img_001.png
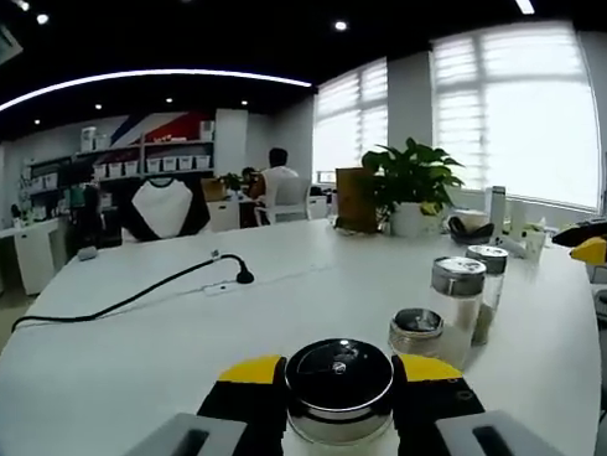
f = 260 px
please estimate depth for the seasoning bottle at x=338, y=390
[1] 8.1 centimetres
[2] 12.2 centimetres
[1] 8.1 centimetres

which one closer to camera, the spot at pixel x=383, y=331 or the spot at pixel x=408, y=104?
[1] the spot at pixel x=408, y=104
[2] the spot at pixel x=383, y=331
[2] the spot at pixel x=383, y=331

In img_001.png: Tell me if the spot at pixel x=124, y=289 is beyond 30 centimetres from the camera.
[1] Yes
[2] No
[1] Yes

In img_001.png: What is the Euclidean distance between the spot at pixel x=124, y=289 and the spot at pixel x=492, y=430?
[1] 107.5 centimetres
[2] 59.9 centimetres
[2] 59.9 centimetres

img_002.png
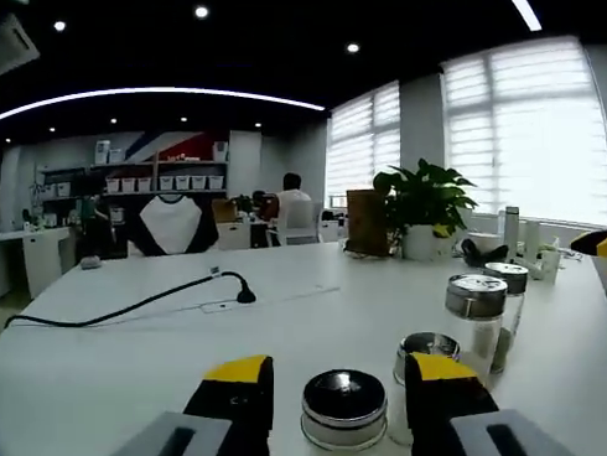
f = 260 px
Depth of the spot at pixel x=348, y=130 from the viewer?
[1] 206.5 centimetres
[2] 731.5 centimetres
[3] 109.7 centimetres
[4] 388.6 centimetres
[4] 388.6 centimetres

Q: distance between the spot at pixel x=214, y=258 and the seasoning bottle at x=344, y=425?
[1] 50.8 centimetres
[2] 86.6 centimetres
[2] 86.6 centimetres

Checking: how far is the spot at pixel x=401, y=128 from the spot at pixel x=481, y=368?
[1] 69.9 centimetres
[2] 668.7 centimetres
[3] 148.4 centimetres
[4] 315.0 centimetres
[4] 315.0 centimetres

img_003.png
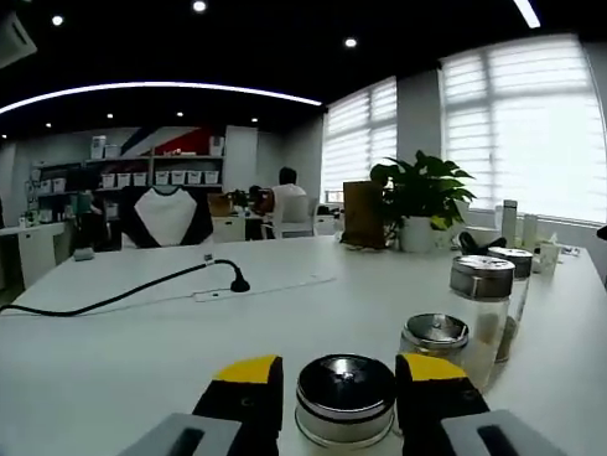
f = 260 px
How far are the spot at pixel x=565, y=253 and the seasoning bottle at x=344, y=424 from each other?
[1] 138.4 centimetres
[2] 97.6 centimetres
[1] 138.4 centimetres

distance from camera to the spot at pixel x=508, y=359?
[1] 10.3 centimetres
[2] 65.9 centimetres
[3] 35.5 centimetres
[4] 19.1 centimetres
[4] 19.1 centimetres

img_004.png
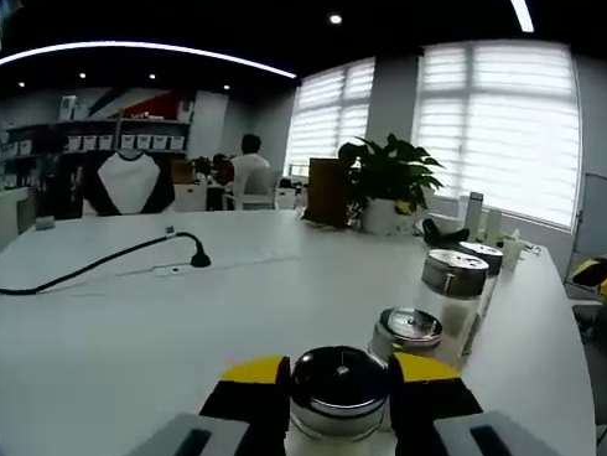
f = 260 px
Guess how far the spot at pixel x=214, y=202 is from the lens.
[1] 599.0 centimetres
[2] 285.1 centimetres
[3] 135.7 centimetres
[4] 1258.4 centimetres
[2] 285.1 centimetres

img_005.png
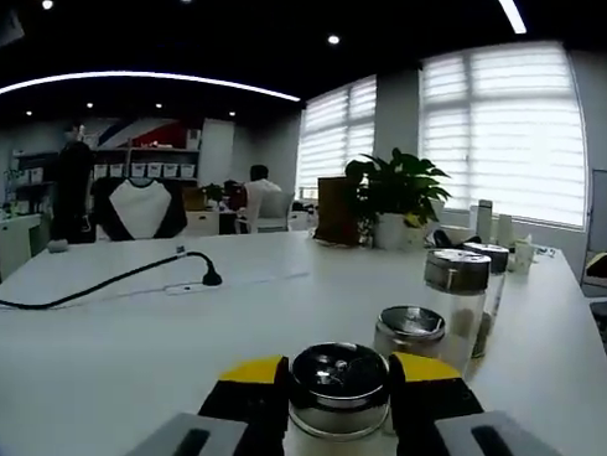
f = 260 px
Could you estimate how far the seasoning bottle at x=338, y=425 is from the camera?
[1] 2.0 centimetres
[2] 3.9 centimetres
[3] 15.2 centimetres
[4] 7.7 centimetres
[4] 7.7 centimetres

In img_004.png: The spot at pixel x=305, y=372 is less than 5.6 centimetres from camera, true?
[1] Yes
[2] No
[2] No

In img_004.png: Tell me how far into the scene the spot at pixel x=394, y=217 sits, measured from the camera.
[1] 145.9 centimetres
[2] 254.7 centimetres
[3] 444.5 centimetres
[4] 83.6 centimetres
[4] 83.6 centimetres

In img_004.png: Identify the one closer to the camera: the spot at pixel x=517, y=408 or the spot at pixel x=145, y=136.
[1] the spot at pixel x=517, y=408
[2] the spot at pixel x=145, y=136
[1] the spot at pixel x=517, y=408

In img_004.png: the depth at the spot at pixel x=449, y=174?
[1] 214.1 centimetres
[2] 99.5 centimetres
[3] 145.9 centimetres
[1] 214.1 centimetres

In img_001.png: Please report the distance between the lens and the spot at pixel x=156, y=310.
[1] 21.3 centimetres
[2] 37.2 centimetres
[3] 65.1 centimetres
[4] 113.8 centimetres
[2] 37.2 centimetres

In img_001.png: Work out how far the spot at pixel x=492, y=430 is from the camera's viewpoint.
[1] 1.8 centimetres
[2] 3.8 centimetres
[2] 3.8 centimetres

